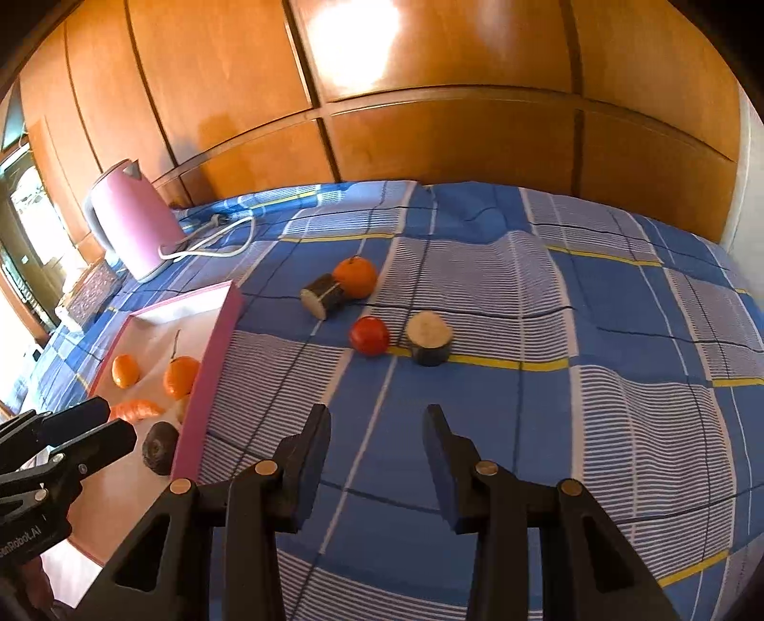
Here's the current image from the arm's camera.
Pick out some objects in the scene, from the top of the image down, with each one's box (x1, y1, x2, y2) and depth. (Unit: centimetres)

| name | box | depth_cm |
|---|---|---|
| small orange fruit | [332, 256, 377, 299] | 25.4 |
| red tomato | [350, 316, 390, 356] | 21.5 |
| small orange fruit | [163, 356, 200, 400] | 20.0 |
| orange shrimp | [109, 399, 165, 424] | 19.8 |

